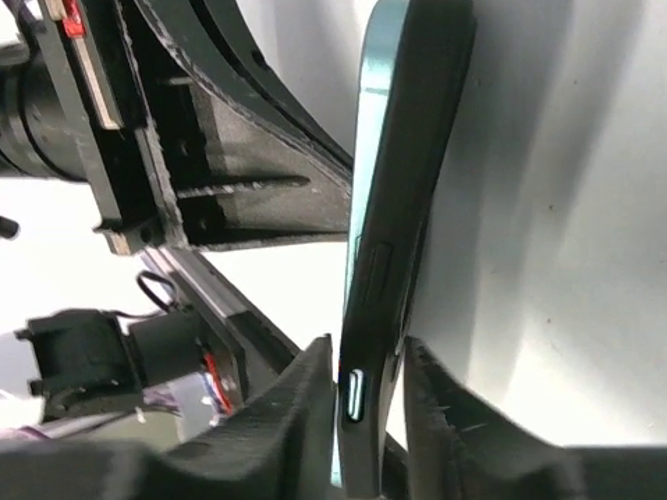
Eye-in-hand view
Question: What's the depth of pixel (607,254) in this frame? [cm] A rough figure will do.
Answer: About 13 centimeters

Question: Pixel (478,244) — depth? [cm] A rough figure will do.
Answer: About 17 centimeters

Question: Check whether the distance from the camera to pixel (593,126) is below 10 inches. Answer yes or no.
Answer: Yes

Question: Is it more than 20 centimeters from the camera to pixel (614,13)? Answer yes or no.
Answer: No

